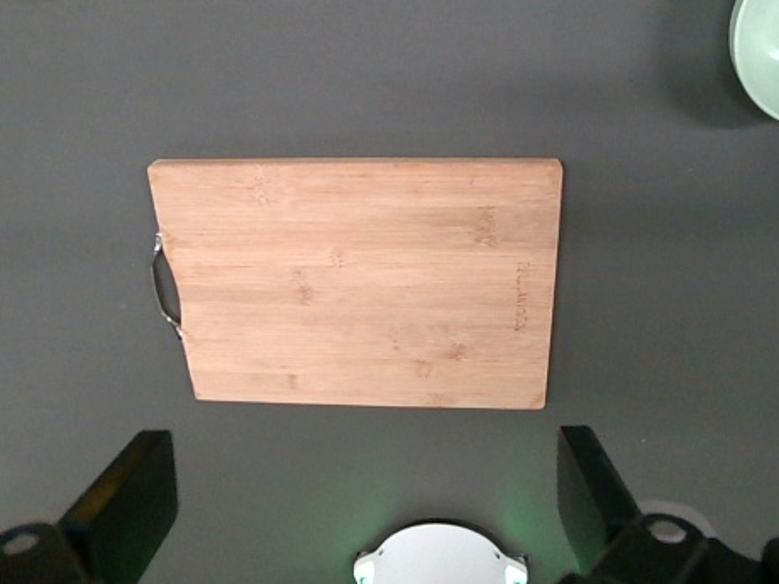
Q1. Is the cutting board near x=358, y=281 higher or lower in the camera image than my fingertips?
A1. In the camera image, the cutting board near x=358, y=281 appears higher than the fingertips.

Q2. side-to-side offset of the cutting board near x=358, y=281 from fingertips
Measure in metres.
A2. Roughly 0.034 metres left for the cutting board near x=358, y=281.

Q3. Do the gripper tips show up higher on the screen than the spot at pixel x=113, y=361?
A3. No.

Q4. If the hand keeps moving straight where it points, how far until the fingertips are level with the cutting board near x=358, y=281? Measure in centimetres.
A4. 39.4 centimetres in the pointing direction.

